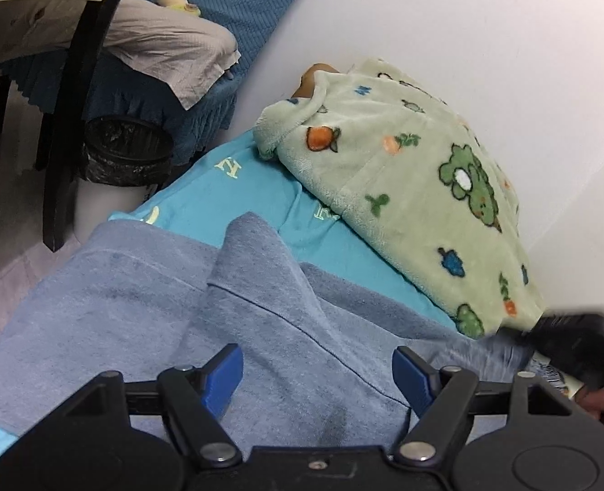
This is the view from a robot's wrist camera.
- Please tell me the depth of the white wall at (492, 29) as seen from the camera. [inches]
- approx. 30.9 inches
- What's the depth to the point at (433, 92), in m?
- approx. 0.934 metres
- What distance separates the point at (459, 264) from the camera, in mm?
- approx. 506 millimetres
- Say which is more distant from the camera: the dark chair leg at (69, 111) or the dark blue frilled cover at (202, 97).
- the dark blue frilled cover
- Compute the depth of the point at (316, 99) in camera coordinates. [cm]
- approx. 53.3 centimetres
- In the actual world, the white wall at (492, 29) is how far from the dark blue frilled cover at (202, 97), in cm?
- approx. 89.6 centimetres
